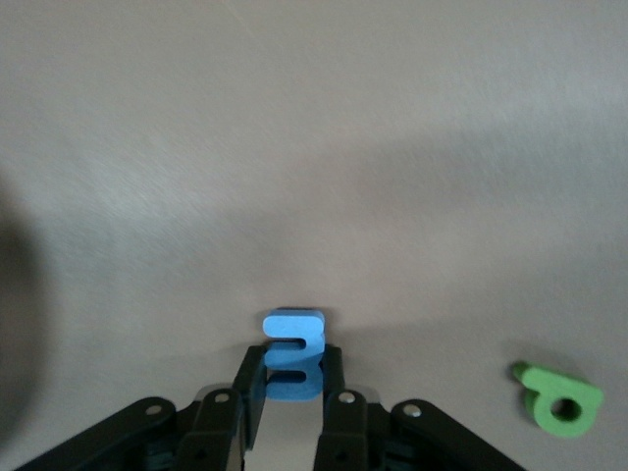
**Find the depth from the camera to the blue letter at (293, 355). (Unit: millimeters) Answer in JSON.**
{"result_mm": 150}

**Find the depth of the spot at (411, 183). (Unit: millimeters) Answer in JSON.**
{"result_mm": 146}

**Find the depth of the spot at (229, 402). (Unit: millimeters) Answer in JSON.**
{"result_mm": 115}

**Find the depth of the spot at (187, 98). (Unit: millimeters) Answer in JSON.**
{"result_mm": 147}

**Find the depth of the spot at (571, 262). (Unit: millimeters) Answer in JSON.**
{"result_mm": 147}

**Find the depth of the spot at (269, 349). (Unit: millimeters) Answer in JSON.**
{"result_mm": 151}

